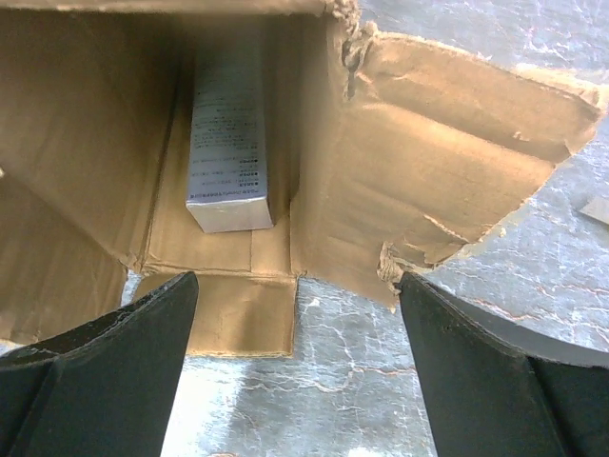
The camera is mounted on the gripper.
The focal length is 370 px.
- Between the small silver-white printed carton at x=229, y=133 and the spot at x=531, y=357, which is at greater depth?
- The small silver-white printed carton at x=229, y=133
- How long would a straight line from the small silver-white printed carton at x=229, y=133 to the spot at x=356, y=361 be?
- 14.7 centimetres
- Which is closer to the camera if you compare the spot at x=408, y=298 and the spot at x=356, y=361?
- The spot at x=408, y=298
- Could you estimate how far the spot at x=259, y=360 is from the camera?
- 20.8 centimetres
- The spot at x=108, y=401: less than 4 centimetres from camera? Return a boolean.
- False
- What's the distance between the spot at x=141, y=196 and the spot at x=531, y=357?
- 21.6 centimetres
